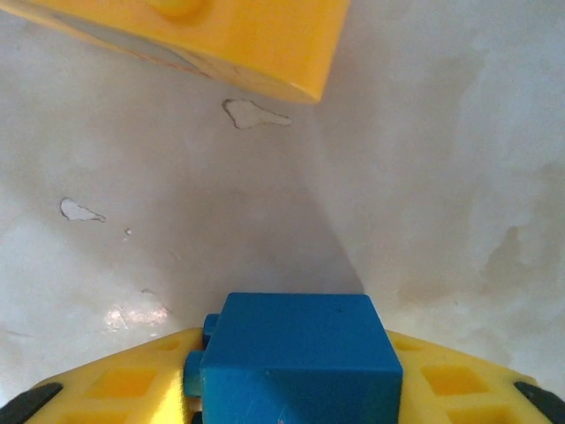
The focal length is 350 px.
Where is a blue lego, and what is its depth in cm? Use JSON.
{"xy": [285, 358], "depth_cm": 6.7}
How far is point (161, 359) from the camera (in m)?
0.073
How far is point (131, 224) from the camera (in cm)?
9.2
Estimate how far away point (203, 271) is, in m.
0.094
